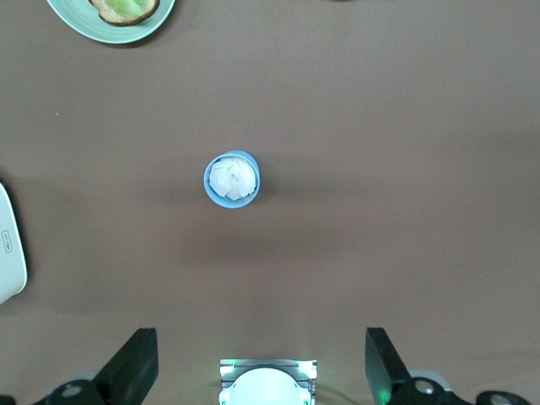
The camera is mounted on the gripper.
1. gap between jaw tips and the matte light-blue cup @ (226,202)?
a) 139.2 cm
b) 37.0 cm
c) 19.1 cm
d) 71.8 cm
b) 37.0 cm
